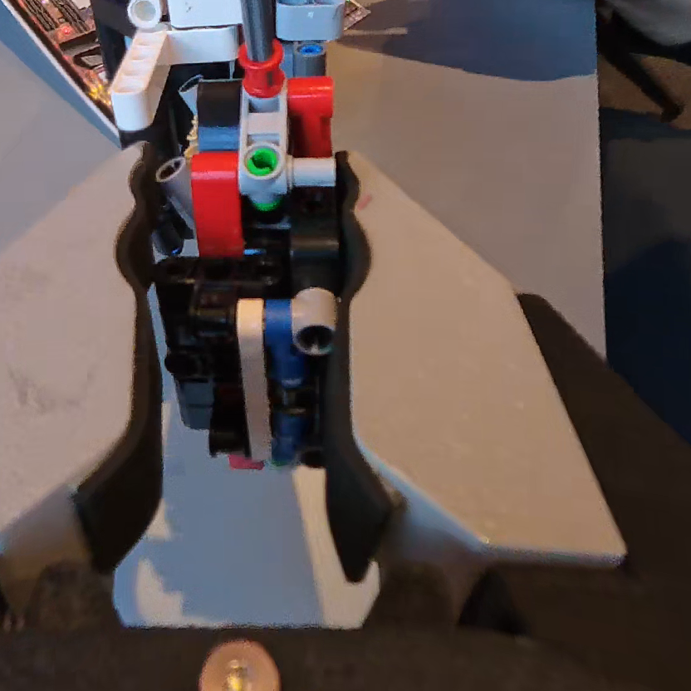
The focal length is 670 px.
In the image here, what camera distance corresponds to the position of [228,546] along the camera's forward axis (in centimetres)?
23.7

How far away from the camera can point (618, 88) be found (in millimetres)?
1254

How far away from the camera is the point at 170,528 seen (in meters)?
0.235

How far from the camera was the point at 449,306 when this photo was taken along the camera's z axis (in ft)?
0.309

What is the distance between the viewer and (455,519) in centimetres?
7.2

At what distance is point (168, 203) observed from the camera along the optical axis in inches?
4.75

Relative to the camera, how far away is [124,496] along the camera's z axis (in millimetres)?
73

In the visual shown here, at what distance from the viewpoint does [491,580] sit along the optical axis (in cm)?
7.0
